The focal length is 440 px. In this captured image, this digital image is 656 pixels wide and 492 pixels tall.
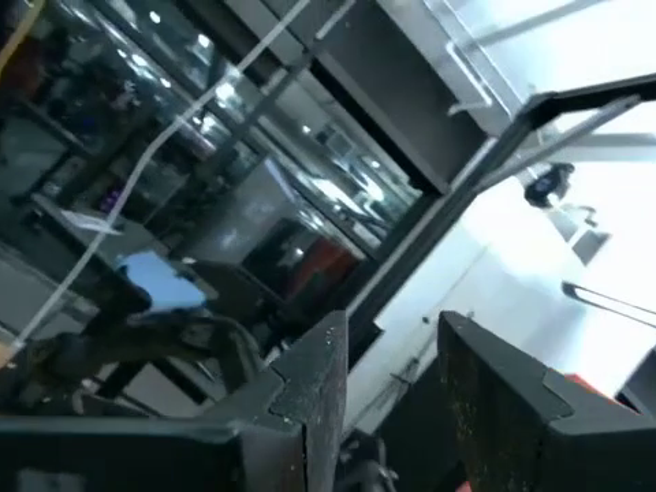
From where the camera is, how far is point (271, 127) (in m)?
3.592

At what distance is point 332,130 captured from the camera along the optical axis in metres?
3.697

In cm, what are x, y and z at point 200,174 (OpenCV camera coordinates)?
(-95.4, -53.8, 337.2)

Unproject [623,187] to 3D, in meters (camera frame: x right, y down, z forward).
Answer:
(2.141, -0.421, 3.076)

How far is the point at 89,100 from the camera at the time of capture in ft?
10.336

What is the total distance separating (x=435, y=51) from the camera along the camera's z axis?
3409 mm

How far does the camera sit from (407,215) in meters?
3.891

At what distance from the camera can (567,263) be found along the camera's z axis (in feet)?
11.353

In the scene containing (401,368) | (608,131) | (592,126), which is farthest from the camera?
(401,368)

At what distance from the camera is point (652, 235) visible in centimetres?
316.4

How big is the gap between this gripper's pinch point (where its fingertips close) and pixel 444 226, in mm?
773

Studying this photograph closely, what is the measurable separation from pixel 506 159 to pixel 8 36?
3340mm

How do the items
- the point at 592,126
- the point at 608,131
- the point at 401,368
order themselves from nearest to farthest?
the point at 592,126 → the point at 608,131 → the point at 401,368

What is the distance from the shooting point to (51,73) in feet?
10.101

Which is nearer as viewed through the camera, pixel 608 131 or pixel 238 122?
pixel 608 131

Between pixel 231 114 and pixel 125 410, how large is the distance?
2845 millimetres

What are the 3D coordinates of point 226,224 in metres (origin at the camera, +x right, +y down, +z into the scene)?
(-0.288, -0.060, 1.277)

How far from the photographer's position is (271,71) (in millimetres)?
3378

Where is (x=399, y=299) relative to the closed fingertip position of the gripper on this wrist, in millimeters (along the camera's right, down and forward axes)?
(537, 393, 3259)

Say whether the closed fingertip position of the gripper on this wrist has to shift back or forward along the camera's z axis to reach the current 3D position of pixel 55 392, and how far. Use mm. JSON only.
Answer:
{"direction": "forward", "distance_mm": 636}

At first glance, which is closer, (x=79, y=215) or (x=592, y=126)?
(x=592, y=126)

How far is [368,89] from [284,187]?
2.339m

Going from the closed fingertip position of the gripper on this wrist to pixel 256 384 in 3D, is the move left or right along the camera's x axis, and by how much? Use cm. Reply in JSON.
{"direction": "left", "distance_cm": 2.7}

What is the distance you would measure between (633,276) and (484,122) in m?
1.662

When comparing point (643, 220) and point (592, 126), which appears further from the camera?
point (643, 220)

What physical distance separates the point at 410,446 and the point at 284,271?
1679 mm

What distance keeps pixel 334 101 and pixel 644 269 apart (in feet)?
8.840
